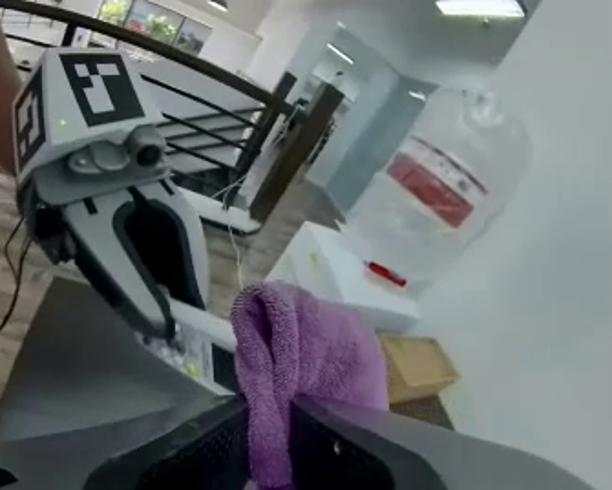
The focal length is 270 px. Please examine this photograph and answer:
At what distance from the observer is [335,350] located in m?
0.113

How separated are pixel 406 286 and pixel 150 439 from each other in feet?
2.149

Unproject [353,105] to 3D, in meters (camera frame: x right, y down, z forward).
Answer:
(0.765, -2.153, 4.050)

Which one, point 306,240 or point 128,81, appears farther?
point 306,240

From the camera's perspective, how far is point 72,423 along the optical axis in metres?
0.189

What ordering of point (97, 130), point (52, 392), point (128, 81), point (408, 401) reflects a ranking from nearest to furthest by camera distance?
point (97, 130) → point (128, 81) → point (52, 392) → point (408, 401)

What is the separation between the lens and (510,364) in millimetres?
493

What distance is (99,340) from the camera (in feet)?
0.905

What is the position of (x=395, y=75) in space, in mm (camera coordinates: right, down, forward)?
(1426, -2597, 3886)

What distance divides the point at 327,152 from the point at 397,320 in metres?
4.091

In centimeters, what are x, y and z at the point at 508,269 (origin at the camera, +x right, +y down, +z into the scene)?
(45.8, 5.0, 56.0)

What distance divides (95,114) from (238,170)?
194.5 centimetres

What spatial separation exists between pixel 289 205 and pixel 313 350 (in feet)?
10.548

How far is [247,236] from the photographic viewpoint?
7.287 ft

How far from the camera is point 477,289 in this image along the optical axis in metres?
0.605

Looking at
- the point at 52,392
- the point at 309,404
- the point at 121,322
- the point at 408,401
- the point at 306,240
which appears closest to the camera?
the point at 309,404

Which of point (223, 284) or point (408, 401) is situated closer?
point (408, 401)

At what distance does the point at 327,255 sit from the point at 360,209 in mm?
128

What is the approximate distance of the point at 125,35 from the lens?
116.0 centimetres

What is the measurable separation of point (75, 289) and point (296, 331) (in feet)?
1.223

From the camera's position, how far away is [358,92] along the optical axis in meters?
3.984

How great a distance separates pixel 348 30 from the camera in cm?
342.8
